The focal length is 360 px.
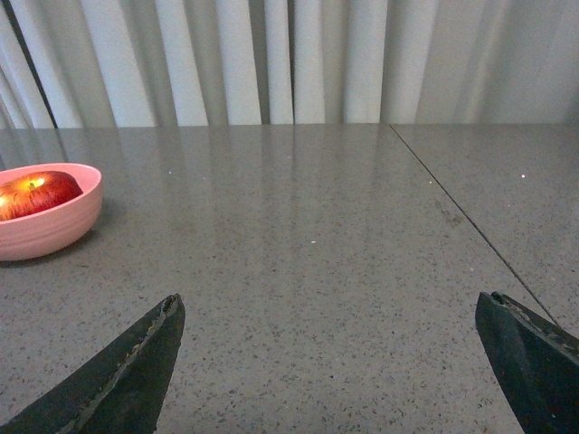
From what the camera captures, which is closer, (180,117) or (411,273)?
(411,273)

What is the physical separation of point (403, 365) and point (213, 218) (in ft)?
0.82

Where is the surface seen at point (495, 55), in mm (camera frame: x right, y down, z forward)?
(389, -315, 676)

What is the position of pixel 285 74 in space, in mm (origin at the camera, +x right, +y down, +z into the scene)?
(-8, -271, 664)

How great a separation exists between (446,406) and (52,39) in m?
0.82

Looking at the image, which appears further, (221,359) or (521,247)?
(521,247)

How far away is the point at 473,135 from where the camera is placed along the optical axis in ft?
2.12

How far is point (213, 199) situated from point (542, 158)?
19.16 inches

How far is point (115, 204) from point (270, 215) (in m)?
0.19

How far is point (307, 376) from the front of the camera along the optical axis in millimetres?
225

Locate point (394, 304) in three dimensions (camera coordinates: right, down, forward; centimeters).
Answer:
(8.1, 6.4, 27.8)

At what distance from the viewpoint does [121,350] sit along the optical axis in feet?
0.25

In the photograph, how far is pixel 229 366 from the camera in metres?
0.23

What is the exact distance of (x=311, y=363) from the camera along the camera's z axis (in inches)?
9.16

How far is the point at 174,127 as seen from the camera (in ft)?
2.32

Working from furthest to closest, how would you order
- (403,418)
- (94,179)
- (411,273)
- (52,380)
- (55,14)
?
(55,14)
(94,179)
(411,273)
(52,380)
(403,418)

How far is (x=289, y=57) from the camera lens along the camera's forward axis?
2.155ft

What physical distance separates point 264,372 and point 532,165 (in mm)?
498

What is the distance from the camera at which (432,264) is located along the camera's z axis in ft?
1.05

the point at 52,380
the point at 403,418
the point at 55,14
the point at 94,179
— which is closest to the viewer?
the point at 403,418

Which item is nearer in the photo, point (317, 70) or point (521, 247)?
point (521, 247)

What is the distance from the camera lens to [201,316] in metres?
0.27

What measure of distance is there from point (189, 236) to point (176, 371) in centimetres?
16.3
